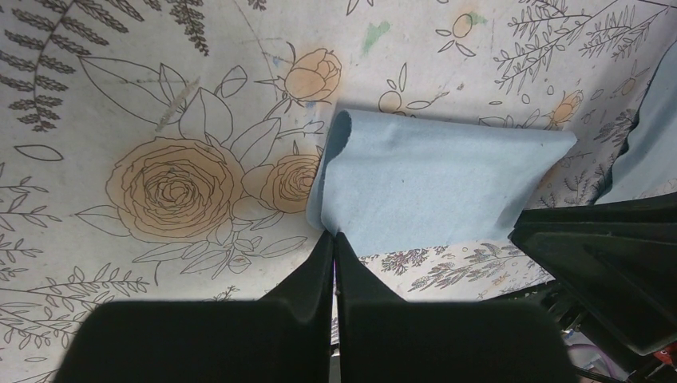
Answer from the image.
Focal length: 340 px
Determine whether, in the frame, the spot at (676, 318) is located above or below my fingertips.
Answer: In the frame, the spot at (676, 318) is below the fingertips.
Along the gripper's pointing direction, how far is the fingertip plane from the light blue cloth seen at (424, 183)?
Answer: Close to 2.2 centimetres.
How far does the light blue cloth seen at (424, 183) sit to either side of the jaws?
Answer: 4.0 centimetres right, more or less.
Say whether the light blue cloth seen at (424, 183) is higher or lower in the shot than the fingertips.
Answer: The light blue cloth seen at (424, 183) is higher in the shot.
